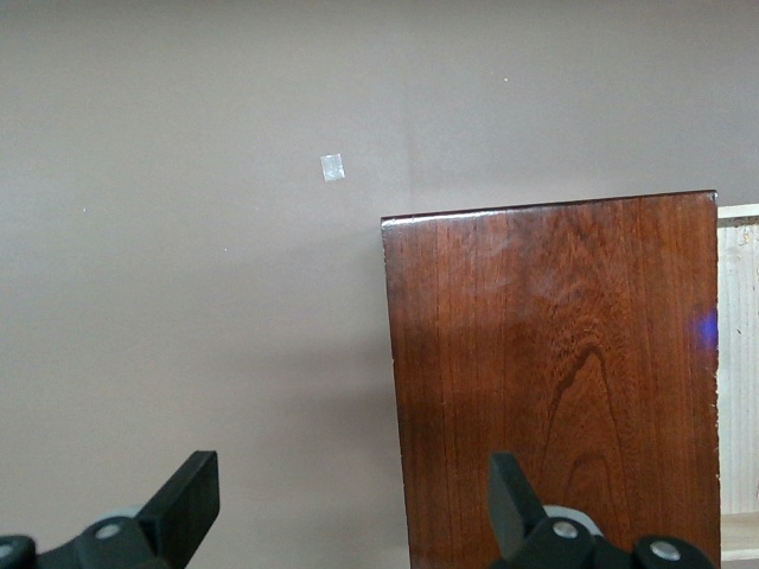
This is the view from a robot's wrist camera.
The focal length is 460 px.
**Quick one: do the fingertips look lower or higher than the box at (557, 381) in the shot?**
Lower.

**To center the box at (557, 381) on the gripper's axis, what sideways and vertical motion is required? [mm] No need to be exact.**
Right 148mm and down 28mm.

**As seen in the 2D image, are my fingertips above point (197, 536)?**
Yes.

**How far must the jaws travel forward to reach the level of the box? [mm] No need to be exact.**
197mm.

